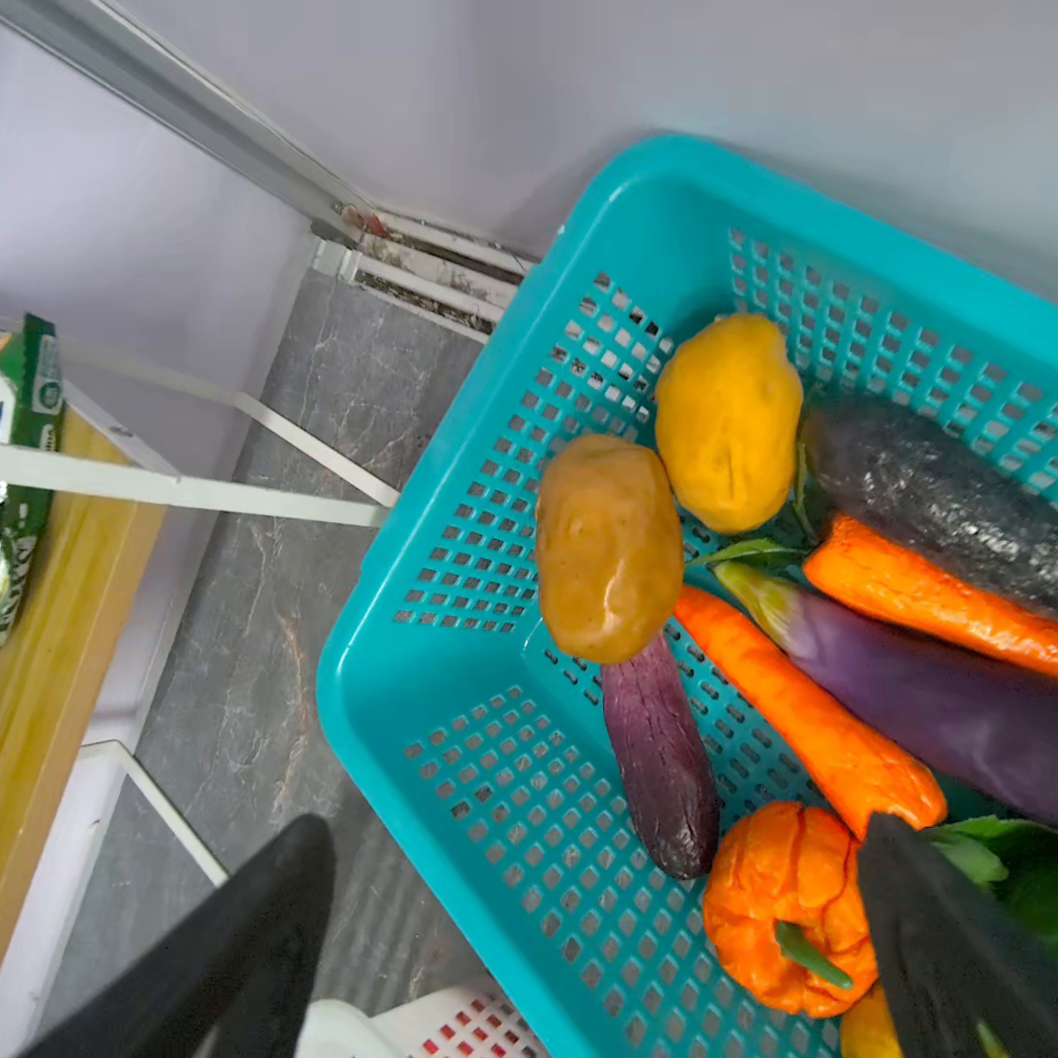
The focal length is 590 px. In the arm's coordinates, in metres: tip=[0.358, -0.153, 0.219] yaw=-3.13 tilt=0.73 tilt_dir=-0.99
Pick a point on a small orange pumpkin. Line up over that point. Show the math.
Small orange pumpkin: at (783, 902)
Spot straight below the gripper: (766, 686)
Gap right in the image ≈ 0.007 m
Gap up in the image ≈ -0.068 m
Image right, in the arm's axes = (cos(yaw), sin(yaw)) = (cos(-3.13), sin(-3.13)) = (-1.000, -0.012)
Image up, in the arm's axes = (-sin(yaw), cos(yaw)) = (0.012, -1.000)
Move = gap right × image right + gap up × image up = 0.007 × (-1.000, -0.012) + (-0.068) × (0.012, -1.000) = (-0.008, 0.068) m
New position = tip + move = (0.358, -0.153) + (-0.008, 0.068) = (0.350, -0.085) m
Length of the move = √((-0.008)² + 0.068²) = 0.068 m
Lined up before moving (within 0.02 m)? 0.068 ≥ 0.02, so no
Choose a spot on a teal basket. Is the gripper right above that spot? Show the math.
Teal basket: at (437, 512)
Spot straight below the gripper: (766, 686)
Gap right in the image ≈ -0.118 m
Gap up in the image ≈ 0.067 m
Image right, in the arm's axes = (cos(yaw), sin(yaw)) = (cos(-3.13), sin(-3.13)) = (-1.000, -0.012)
Image up, in the arm's axes = (-sin(yaw), cos(yaw)) = (0.012, -1.000)
Move = gap right × image right + gap up × image up = -0.118 × (-1.000, -0.012) + 0.067 × (0.012, -1.000) = (0.119, -0.066) m
New position = tip + move = (0.358, -0.153) + (0.119, -0.066) = (0.477, -0.219) m
Length of the move = √(0.119² + (-0.066)²) = 0.136 m
Lined up (within 0.02 m)? 0.136 ≥ 0.02, so no
